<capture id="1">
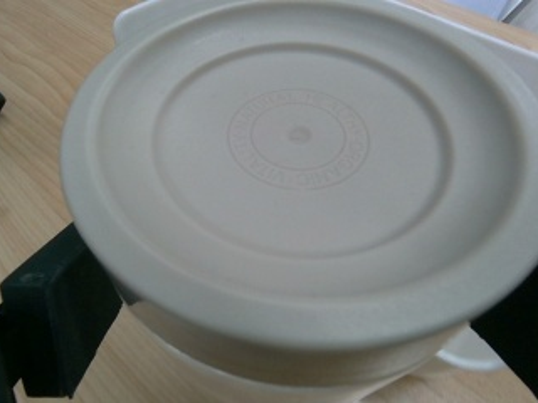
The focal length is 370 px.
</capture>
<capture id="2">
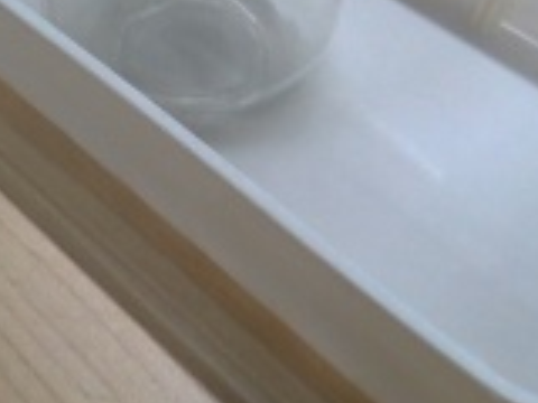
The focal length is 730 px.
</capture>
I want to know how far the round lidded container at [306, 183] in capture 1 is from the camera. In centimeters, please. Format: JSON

{"estimate_cm": 7.0}

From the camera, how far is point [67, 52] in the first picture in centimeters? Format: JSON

{"estimate_cm": 32.1}

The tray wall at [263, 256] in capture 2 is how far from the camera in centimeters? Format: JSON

{"estimate_cm": 14.9}

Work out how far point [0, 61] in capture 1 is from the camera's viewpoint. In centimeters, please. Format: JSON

{"estimate_cm": 31.0}

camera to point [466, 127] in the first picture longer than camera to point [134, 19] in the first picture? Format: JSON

{"estimate": false}

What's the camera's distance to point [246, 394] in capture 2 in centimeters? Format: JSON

{"estimate_cm": 16.4}

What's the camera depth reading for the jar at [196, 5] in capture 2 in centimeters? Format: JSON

{"estimate_cm": 16.0}

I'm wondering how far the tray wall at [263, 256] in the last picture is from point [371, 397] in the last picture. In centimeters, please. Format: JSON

{"estimate_cm": 3.9}

